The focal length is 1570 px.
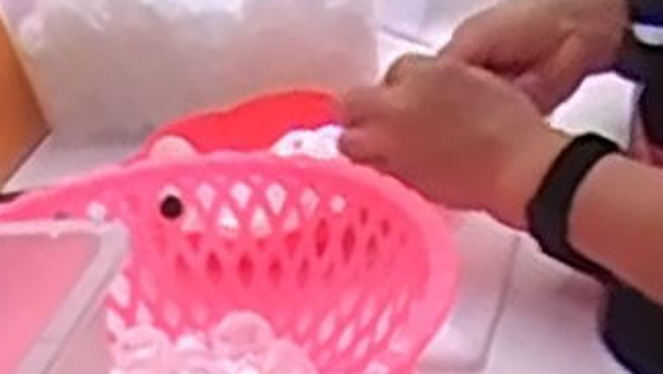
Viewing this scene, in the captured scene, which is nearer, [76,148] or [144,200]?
[144,200]

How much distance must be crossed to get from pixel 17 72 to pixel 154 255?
0.28 metres

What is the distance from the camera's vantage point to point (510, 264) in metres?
0.84

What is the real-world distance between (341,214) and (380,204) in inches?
1.14

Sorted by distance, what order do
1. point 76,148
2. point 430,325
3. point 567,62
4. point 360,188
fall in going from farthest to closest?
1. point 76,148
2. point 567,62
3. point 360,188
4. point 430,325

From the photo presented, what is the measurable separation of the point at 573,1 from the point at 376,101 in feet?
0.64

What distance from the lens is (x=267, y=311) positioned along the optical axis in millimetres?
858

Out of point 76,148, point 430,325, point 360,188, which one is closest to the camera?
point 430,325

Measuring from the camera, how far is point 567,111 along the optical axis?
1000mm

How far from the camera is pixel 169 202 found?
852 mm

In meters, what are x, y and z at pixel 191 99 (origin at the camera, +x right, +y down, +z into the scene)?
(-0.097, -0.061, 1.090)

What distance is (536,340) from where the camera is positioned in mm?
824

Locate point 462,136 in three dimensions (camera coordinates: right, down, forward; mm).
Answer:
(68, -26, 837)

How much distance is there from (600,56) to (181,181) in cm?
28.9

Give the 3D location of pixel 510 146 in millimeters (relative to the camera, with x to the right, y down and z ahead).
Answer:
(92, -21, 830)

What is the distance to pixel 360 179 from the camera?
803 mm

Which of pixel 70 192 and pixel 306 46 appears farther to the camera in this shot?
pixel 306 46

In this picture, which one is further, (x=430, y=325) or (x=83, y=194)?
(x=83, y=194)

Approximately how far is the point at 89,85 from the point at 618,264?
17.67 inches

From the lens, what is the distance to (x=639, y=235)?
0.76 metres

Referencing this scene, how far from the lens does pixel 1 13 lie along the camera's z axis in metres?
1.07

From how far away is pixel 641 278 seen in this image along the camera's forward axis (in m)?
0.78

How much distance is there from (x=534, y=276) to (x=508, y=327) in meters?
0.04
